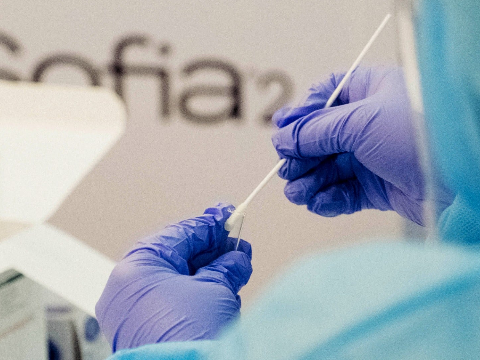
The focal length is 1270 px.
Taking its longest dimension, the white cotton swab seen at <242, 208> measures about fourteen centimetres.
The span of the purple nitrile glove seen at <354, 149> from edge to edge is ten centimetres.
